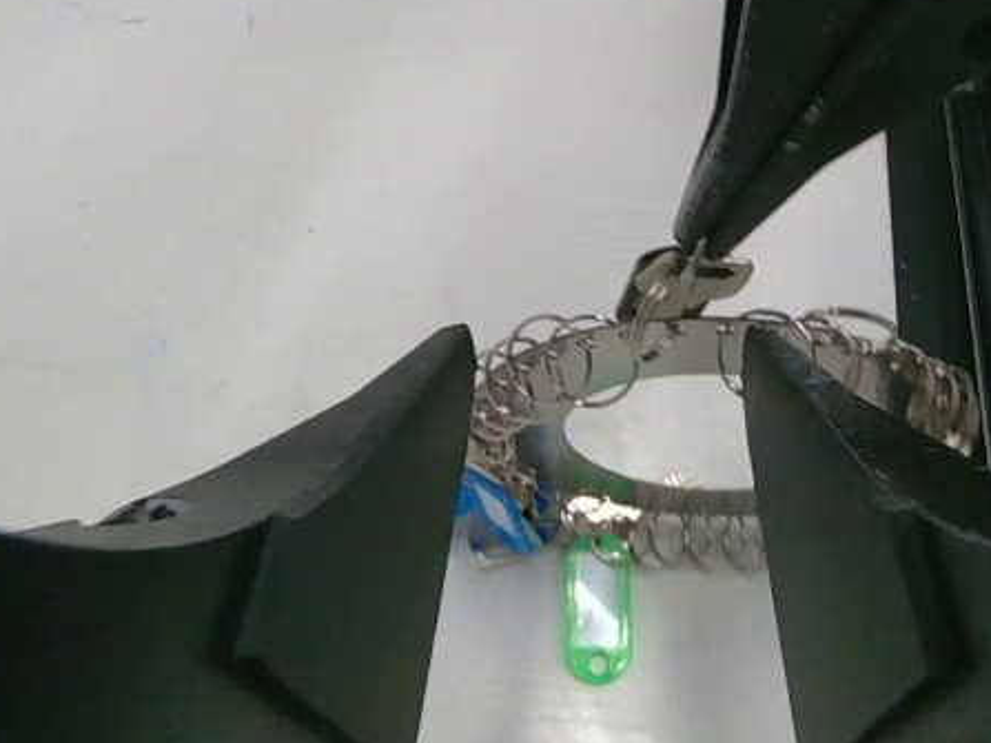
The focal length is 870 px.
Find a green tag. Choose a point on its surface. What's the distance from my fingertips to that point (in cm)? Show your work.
Where the fingertips would meet: at (605, 347), depth ≈ 14.9 cm
Green tag: at (597, 571), depth ≈ 30.1 cm
Ahead = object depth − fingertip depth = 30.1 − 14.9 = 15.2 cm
Right of the fingertips ≈ -0.4 cm
Down from the fingertips ≈ 9.5 cm
Straight-line distance = √(ahead² + right² + down²) = √(15.2² + (-0.4)² + 9.5²) = 17.9 cm
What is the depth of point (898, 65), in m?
0.12
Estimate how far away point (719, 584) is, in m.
0.30
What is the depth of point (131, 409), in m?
0.34
